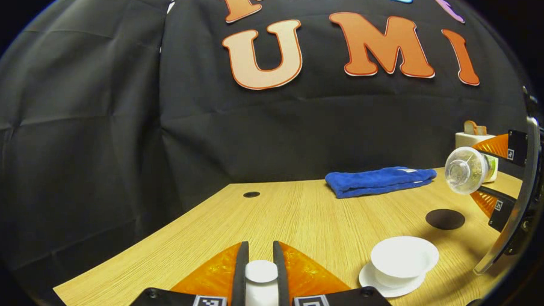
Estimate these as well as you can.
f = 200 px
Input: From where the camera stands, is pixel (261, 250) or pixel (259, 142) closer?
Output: That would be pixel (261, 250).
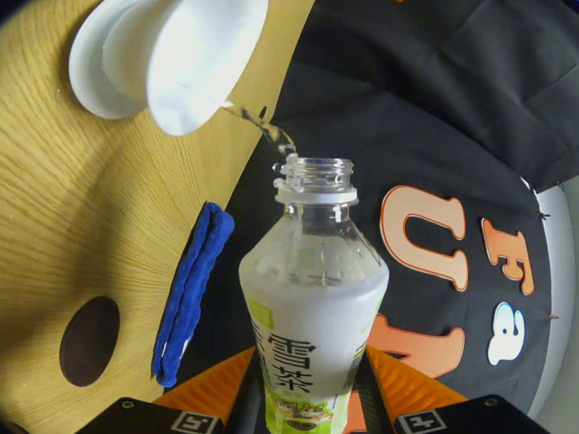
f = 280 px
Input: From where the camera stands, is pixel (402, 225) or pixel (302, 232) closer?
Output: That would be pixel (302, 232).
